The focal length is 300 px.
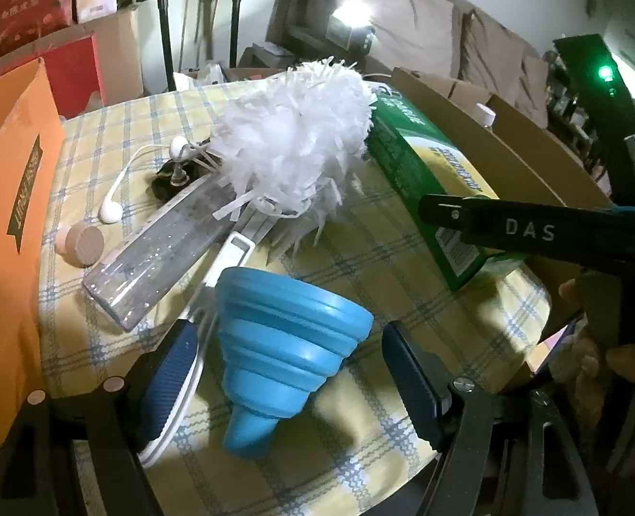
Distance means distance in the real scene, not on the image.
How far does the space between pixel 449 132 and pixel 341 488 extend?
1.074 ft

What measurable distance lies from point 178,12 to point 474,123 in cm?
99.5

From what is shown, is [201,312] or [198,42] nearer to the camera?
[201,312]

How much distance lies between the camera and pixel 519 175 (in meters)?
0.223

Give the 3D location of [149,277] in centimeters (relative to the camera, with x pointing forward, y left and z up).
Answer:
(13.6, 8.8, -1.1)

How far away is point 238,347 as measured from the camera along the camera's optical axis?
10.3 centimetres

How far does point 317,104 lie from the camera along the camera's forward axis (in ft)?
0.635

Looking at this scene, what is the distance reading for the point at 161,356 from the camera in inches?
3.24

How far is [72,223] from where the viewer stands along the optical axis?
0.556 ft

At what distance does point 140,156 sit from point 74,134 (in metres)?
0.126

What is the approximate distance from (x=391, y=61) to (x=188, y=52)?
73.9 centimetres

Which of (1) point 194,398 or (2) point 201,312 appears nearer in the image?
(1) point 194,398

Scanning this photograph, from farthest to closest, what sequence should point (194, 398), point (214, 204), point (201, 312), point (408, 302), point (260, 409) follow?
1. point (408, 302)
2. point (214, 204)
3. point (201, 312)
4. point (194, 398)
5. point (260, 409)

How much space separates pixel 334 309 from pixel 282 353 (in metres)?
0.024

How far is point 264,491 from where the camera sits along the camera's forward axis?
0.107m

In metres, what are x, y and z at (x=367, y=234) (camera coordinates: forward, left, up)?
(0.214, -0.037, 0.017)

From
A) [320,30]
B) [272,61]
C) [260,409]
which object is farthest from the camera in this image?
[272,61]

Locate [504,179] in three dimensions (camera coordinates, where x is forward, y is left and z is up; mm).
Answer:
(240, -187, 74)

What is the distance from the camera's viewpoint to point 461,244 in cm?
18.0

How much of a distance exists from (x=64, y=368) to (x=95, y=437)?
4.26 inches

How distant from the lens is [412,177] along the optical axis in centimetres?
22.0

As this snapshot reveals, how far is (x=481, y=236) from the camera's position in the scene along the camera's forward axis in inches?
5.34
